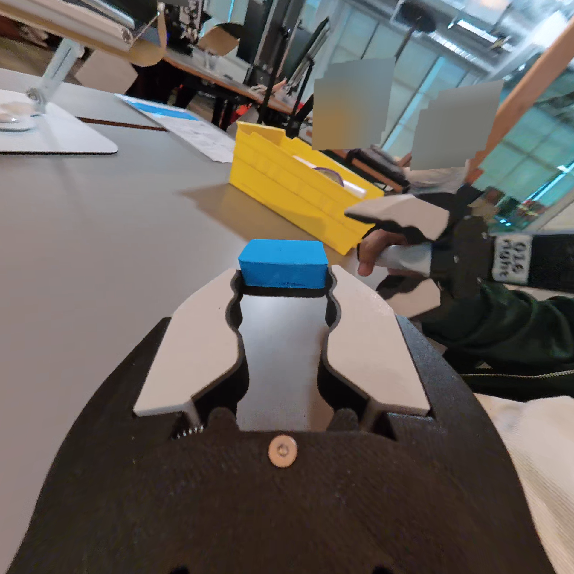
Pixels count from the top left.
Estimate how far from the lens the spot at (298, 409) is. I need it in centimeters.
About 19.2 cm.
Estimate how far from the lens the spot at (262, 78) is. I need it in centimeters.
About 310.0 cm.
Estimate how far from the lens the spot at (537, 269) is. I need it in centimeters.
About 18.1 cm.
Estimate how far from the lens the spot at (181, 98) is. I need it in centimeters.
About 273.4 cm.
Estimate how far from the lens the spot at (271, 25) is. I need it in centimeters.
About 96.4 cm.
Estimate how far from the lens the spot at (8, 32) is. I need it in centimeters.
About 264.9 cm.
